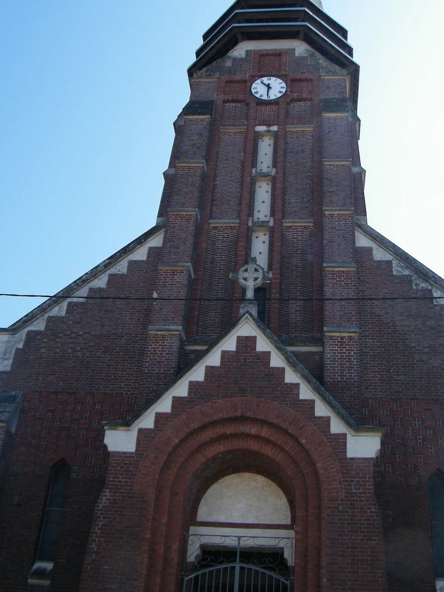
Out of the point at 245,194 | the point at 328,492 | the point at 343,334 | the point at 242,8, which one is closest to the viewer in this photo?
the point at 328,492

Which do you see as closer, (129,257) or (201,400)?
(201,400)

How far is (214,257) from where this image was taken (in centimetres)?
1827

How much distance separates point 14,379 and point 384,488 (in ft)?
28.1

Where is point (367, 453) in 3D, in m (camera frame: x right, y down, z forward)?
(2.67, 2.89, 13.25)

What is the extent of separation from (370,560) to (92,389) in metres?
7.18

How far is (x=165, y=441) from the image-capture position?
13.9 m

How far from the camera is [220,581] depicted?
44.6 ft

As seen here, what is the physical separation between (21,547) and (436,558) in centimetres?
824

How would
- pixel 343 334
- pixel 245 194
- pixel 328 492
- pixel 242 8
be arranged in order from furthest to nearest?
1. pixel 242 8
2. pixel 245 194
3. pixel 343 334
4. pixel 328 492

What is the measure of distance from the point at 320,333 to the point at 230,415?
3529mm

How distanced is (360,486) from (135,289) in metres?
7.53

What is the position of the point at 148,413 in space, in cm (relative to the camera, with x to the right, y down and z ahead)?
(-142, 228, 1414)

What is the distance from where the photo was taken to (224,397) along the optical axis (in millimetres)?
14097

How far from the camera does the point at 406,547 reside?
14.0 metres

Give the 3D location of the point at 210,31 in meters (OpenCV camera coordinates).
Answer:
(-0.42, -9.23, 25.03)

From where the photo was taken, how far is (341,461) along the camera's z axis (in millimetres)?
13250

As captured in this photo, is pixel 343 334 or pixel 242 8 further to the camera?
pixel 242 8

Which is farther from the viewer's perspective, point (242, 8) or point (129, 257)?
point (242, 8)

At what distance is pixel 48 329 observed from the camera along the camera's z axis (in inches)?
683

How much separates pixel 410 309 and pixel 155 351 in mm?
5926

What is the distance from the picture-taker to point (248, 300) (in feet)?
49.4

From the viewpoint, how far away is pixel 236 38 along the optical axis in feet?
75.8
